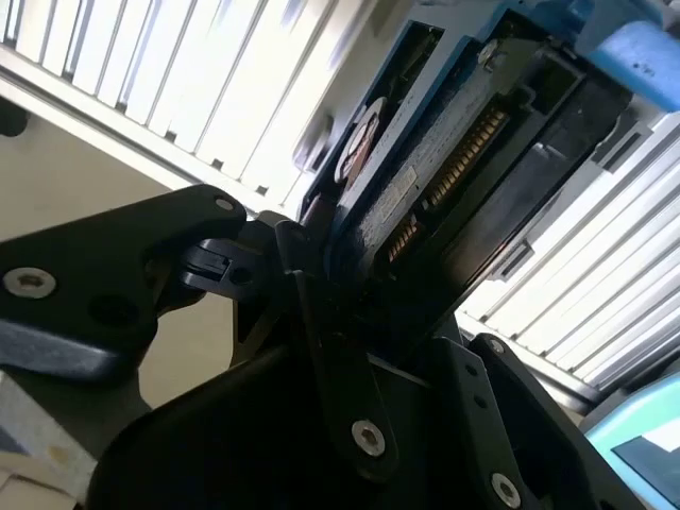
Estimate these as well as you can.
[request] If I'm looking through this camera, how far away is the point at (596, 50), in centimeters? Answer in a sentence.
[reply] The distance from the camera to the point at (596, 50) is 7.0cm.
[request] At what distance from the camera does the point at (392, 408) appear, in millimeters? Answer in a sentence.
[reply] The point at (392, 408) lies at roughly 81mm from the camera.
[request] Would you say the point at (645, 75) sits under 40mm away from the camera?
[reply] no
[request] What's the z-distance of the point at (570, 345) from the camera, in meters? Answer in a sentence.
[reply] From where the picture was taken, the point at (570, 345) is about 0.412m away.
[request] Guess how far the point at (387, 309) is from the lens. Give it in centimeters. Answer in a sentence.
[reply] Along the camera's viewing axis, the point at (387, 309) is 10.4cm out.
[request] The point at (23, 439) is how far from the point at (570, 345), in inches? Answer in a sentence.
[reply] The direct distance between the point at (570, 345) and the point at (23, 439) works out to 17.7in.
